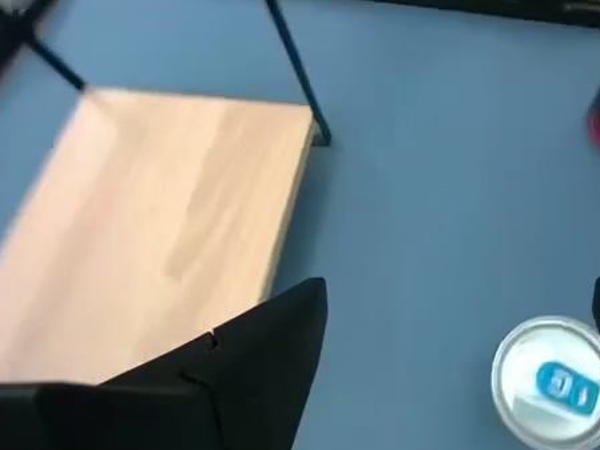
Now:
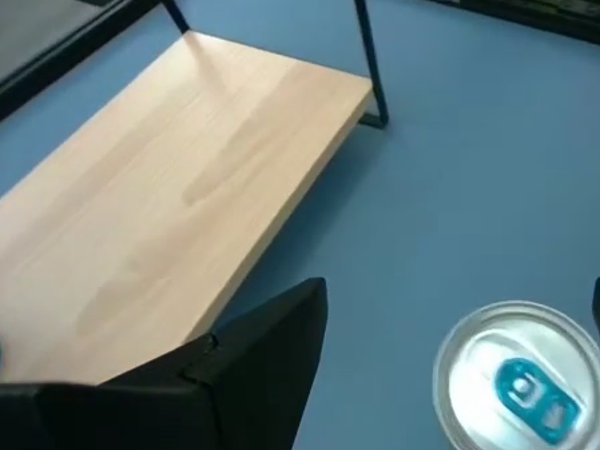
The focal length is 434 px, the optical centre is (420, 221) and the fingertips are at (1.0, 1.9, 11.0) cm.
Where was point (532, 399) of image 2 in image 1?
[565, 388]
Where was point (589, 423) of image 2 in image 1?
out of view
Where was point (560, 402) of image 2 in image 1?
[586, 388]
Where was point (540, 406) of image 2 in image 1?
[571, 393]
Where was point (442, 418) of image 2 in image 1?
[499, 405]
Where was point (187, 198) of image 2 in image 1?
[172, 269]
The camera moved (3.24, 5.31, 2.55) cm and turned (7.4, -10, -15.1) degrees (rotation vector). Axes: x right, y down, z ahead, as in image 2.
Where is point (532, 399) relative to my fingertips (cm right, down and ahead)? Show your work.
Match in image 1: (565, 388)
Lens distortion: small
With the camera's turn undone = (565, 388) rotated by (-7.4, 10, 15.1) degrees = (603, 519)
Disparity in y = 519 - 399 = 120 px
Pixels from centre = 519 - 221 = 298 px
Depth = (focal length × move down - pixels from centre × move ahead) / disparity = (434 × 5.31 - 298 × 2.55) / 120 = (2304.54 - 759.9) / 120 = 1544.64 / 120 = 12.9 cm
Right of the camera = (x - centre x) × depth / focal length = (532 - 420) × 12.9 / 434 = 3.3 cm
Down from the camera = (y - centre y) × depth / focal length = (399 - 221) × 12.9 / 434 = 5.3 cm
Offset = (right, down, depth) - fingertips = (3.3, 5.3, 12.9) - (1.0, 1.9, 11.0) = (2.3, 3.4, 1.9) cm
Between the fingers? no
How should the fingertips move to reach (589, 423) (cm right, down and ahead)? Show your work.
Match in image 1: out of view, so can't triangulate
Depth by eye ≈ 12.0 cm
Right of the camera = (x - centre x) × depth / focal length = (589 - 420) × 12.0 / 434 = 4.7 cm
Down from the camera = (y - centre y) × depth / focal length = (423 - 221) × 12.0 / 434 = 5.6 cm
Offset = (right, down, depth) - fingertips = (4.7, 5.6, 12.0) - (1.0, 1.9, 11.0) = (3.7, 3.7, 1.0) cm
Between the fingers? no
